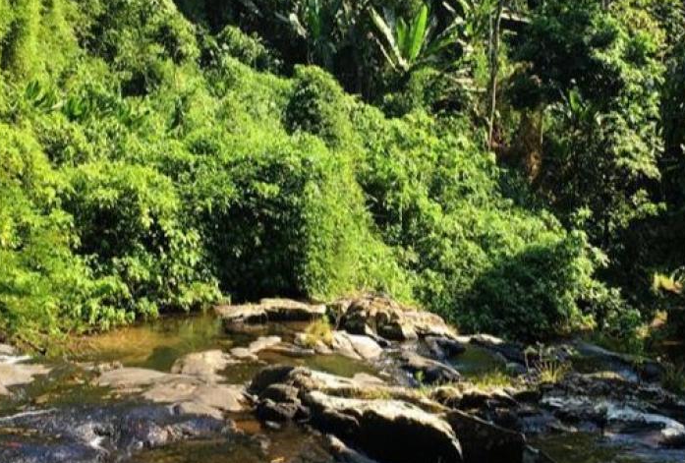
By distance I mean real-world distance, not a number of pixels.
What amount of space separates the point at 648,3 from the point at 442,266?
40.9 feet

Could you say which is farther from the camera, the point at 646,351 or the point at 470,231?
the point at 470,231

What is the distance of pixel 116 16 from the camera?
17602 mm

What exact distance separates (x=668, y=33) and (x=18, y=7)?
57.9 feet

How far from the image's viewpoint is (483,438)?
6.27m

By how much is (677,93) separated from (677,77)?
0.59 ft

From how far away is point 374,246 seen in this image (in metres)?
15.6

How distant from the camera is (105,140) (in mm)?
13272

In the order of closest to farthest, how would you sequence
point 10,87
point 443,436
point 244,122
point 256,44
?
1. point 443,436
2. point 10,87
3. point 244,122
4. point 256,44

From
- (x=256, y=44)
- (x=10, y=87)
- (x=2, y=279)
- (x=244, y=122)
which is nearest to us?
(x=2, y=279)

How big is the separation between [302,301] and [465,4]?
13.6 m

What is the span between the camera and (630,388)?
31.1 ft

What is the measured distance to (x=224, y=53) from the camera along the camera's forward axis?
20.4 m

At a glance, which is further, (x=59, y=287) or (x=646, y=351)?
(x=646, y=351)

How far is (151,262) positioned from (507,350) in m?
4.60

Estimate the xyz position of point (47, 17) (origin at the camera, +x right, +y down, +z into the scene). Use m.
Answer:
(-4.58, -3.35, 14.97)

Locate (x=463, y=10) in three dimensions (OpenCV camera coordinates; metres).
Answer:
(3.31, -6.06, 25.39)

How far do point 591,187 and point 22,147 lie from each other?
42.1ft

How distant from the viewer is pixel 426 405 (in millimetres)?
7109

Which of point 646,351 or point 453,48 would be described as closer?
point 646,351

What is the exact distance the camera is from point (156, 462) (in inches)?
234

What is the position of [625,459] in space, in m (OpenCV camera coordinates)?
(2.12, 1.71, 6.99)

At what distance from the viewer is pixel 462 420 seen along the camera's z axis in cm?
649
